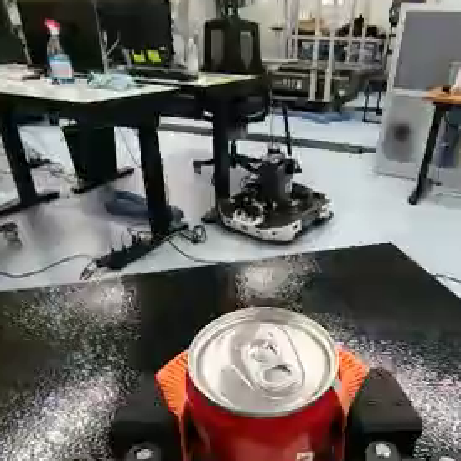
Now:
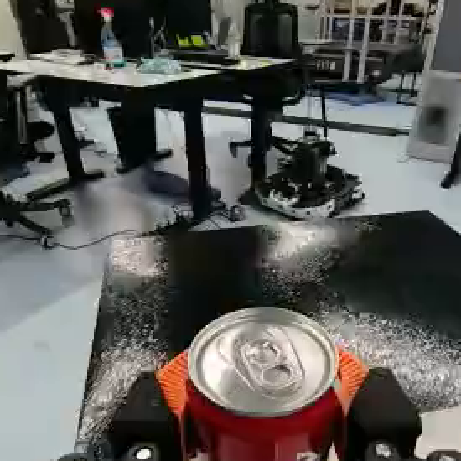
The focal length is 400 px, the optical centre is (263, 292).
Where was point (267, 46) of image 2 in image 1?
[228, 62]
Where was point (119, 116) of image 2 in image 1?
[75, 134]
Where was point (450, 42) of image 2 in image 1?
[411, 61]
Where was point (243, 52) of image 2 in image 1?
[203, 69]
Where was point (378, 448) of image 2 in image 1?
on the gripper
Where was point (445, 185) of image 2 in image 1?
[412, 201]
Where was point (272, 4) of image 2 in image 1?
[231, 19]
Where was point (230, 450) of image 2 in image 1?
moved
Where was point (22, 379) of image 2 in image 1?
out of view
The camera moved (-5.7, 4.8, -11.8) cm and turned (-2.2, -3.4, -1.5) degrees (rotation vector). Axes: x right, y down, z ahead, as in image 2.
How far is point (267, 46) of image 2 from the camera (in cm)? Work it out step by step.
Same point in image 1: (228, 62)
Lens distortion: small
Corrected for the turn = (228, 62) rotated by (2.2, 3.4, 1.5) degrees = (258, 41)
Parallax in x = 258 − 267 = -9 px, too small to triangulate
Depth by eye ≈ 235.9 cm
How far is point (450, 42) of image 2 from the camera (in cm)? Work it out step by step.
Same point in image 1: (411, 61)
Lens distortion: small
Corrected for the turn = (411, 61) rotated by (2.2, 3.4, 1.5) degrees = (449, 38)
Parallax in y = 38 − 42 = -4 px, too small to triangulate
Depth by eye ≈ 284.0 cm
